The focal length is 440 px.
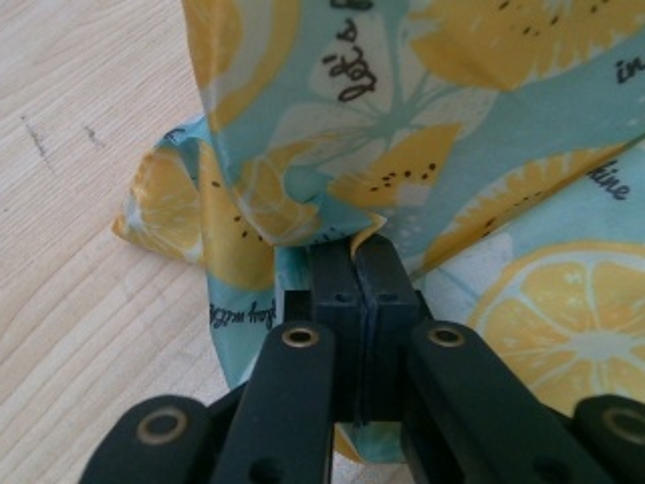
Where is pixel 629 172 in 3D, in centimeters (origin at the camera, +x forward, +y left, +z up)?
(10.4, -7.1, 1.6)

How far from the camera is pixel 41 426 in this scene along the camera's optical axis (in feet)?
0.423

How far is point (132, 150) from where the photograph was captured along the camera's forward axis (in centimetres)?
16.3

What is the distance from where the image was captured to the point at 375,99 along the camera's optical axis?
3.43 inches

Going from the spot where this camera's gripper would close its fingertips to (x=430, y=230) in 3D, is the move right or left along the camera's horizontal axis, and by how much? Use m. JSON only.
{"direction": "right", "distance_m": 0.020}

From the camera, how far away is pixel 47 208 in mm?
161

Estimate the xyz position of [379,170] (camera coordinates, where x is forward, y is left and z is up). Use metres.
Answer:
(0.102, -0.013, 0.017)

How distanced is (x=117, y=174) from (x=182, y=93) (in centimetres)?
4.0

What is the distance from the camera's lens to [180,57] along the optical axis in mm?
176

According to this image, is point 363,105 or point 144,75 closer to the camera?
point 363,105

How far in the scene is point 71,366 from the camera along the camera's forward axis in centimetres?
13.5

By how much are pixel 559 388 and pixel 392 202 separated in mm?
52

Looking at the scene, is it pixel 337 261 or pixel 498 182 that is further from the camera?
pixel 498 182

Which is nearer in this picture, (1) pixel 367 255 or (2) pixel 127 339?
(1) pixel 367 255

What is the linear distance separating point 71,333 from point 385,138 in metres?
0.118

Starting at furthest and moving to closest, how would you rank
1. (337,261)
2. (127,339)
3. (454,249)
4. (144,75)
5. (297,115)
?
(144,75)
(127,339)
(454,249)
(337,261)
(297,115)

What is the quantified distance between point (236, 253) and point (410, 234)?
4.0 centimetres

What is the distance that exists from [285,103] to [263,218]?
24 mm

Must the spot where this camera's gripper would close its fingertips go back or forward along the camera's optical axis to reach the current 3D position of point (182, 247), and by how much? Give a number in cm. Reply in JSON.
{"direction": "forward", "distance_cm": 2.4}

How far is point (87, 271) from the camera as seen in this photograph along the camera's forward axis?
14.7 cm

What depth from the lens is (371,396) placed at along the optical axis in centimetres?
8.1

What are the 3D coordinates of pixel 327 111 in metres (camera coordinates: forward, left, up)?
(0.071, -0.001, 0.021)

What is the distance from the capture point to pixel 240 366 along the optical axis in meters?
0.103

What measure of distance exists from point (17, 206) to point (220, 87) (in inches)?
5.74

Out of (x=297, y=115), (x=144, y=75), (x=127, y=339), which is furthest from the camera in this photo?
(x=144, y=75)

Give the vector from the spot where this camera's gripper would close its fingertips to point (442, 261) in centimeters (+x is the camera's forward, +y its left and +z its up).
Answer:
(0.1, -2.6, 0.2)

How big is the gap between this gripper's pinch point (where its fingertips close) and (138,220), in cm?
7.0
